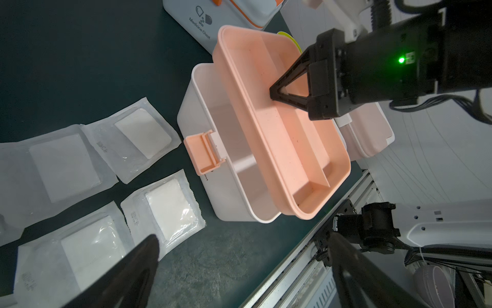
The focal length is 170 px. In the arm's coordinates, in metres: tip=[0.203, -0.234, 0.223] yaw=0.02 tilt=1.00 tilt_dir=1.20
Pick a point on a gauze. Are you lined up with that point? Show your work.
Gauze: at (63, 165)
Where the gripper would land if lowered straight down: (173, 238)
Gap right in the picture ~ -0.149 m
Gap up in the picture ~ 0.082 m
Picture right, in the arm's axes = (cos(yaw), sin(yaw)) = (cos(0.02), sin(0.02)) = (1.000, 0.020)
Picture up, in the arm's axes = (-sin(yaw), cos(yaw)) = (-0.020, 1.000)
Move = gap right * picture right + gap up * picture up = -0.149 * (1.000, 0.020) + 0.082 * (-0.020, 1.000) = (-0.151, 0.079) m
Target = tip + move = (0.203, -0.234) + (-0.151, 0.079) = (0.052, -0.155) m
Length of the move = sqrt((-0.151)**2 + 0.079**2) = 0.170 m
Lined up (within 0.02 m)? 0.170 >= 0.02, so no
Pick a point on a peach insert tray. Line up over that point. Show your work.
Peach insert tray: at (266, 87)
Where the gripper would land if lowered straight down: (173, 238)
Gap right in the picture ~ 0.072 m
Gap up in the picture ~ 0.186 m
Picture right, in the arm's axes = (cos(yaw), sin(yaw)) = (cos(0.02), sin(0.02)) = (1.000, 0.020)
Picture up, in the arm's axes = (-sin(yaw), cos(yaw)) = (-0.020, 1.000)
Move = gap right * picture right + gap up * picture up = 0.072 * (1.000, 0.020) + 0.186 * (-0.020, 1.000) = (0.068, 0.187) m
Target = tip + move = (0.203, -0.234) + (0.068, 0.187) = (0.271, -0.047) m
Length of the move = sqrt(0.068**2 + 0.187**2) = 0.199 m
Lined up before moving (within 0.02 m)? 0.199 >= 0.02, so no
